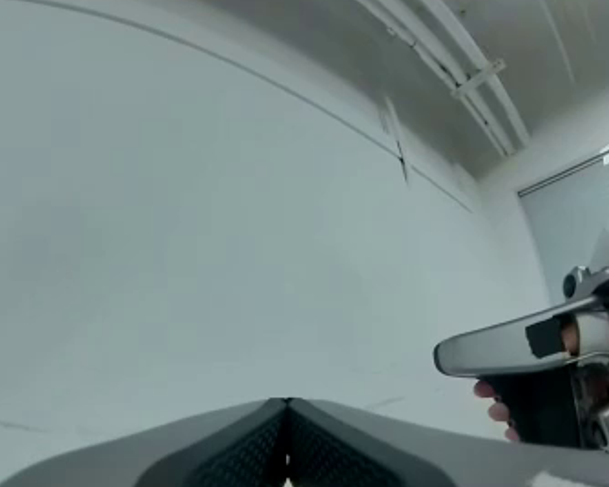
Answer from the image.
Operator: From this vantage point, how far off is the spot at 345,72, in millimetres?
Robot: Maybe 1462mm.
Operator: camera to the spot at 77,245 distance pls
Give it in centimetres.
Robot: Looks like 42.0cm.
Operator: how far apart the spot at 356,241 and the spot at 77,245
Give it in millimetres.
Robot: ~764mm
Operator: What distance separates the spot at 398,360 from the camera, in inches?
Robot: Around 32.5in.
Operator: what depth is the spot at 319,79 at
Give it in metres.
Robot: 1.240m.
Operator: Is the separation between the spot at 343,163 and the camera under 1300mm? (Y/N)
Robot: Y
